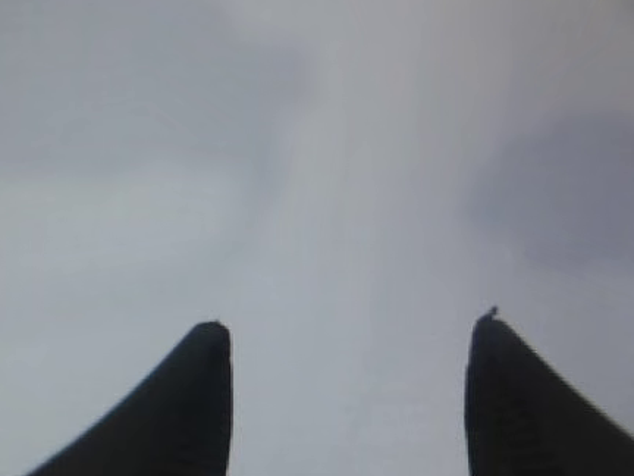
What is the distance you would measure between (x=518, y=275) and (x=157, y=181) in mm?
144

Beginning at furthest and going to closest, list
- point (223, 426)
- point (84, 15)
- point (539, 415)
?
point (84, 15)
point (223, 426)
point (539, 415)

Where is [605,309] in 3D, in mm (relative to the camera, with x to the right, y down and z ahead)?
(114, 28, 287)

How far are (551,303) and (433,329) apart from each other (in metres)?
0.048

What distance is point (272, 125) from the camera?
27.2 centimetres

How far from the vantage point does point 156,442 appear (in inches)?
3.30

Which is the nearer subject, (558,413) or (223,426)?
(558,413)

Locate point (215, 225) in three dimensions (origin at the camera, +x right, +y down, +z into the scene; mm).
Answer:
(-39, -5, 275)

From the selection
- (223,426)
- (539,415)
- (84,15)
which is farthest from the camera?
(84,15)

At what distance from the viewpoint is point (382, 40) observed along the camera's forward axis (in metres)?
0.271

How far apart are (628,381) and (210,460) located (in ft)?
0.764

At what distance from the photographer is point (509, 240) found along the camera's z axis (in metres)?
0.282

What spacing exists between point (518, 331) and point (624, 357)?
0.044 meters

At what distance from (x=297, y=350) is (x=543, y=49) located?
0.151m

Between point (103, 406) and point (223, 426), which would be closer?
point (223, 426)

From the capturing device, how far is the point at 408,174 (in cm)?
27.7

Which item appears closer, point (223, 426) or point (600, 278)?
point (223, 426)

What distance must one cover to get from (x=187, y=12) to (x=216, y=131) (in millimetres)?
45

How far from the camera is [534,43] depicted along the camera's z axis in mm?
274

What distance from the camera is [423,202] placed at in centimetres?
27.8

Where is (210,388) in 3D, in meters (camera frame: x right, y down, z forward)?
(-0.015, 0.021, 0.102)

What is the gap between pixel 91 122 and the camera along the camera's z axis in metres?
0.268

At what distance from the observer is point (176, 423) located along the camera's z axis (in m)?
0.088
